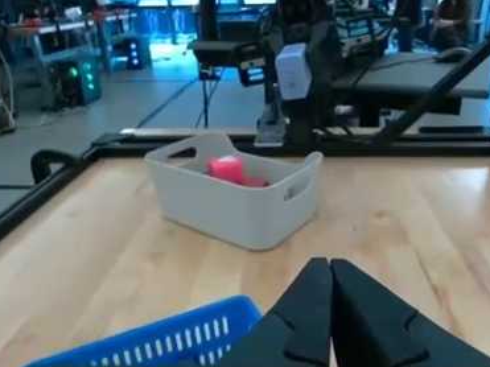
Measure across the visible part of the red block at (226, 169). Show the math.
Real span ≈ 4.3 cm
Endpoints: (209, 169), (242, 169)
Span in the image = 242 − 209 = 33 px
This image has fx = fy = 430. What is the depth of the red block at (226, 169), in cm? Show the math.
Depth = focal length × real span ÷ span in the image = 430 × 4.3 ÷ 33 = 56.0 cm
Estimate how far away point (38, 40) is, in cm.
399.2
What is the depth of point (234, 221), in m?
0.48
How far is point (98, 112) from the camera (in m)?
4.44
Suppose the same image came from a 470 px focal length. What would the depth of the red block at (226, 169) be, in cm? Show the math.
Depth = focal length × real span ÷ span in the image = 470 × 4.3 ÷ 33 = 61.2 cm
